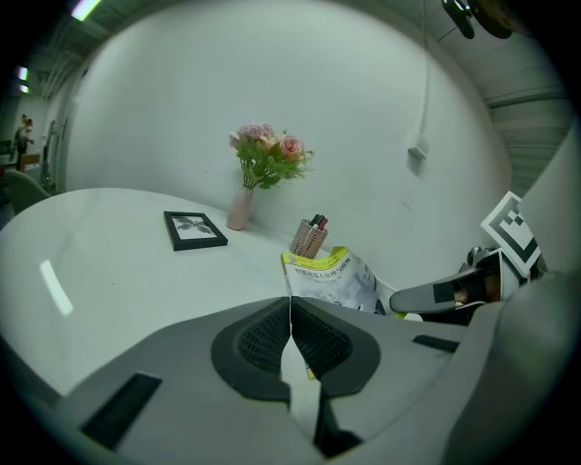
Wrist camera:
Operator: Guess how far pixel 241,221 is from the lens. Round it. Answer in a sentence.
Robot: The depth of pixel 241,221 is 39 centimetres.
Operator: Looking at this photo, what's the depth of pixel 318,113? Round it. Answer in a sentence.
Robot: The distance between the lens and pixel 318,113 is 41 centimetres.
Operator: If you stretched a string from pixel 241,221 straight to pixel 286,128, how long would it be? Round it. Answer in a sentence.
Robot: Measured point to point, pixel 241,221 and pixel 286,128 are 37 centimetres apart.
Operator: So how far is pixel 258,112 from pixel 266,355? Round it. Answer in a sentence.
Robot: A string stretched from pixel 258,112 to pixel 266,355 would measure 62 centimetres.
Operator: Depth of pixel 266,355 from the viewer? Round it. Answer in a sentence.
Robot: From the look of it, pixel 266,355 is 6 centimetres from the camera.
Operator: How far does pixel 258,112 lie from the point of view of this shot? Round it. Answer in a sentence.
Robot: From the lens, pixel 258,112 is about 41 centimetres away.
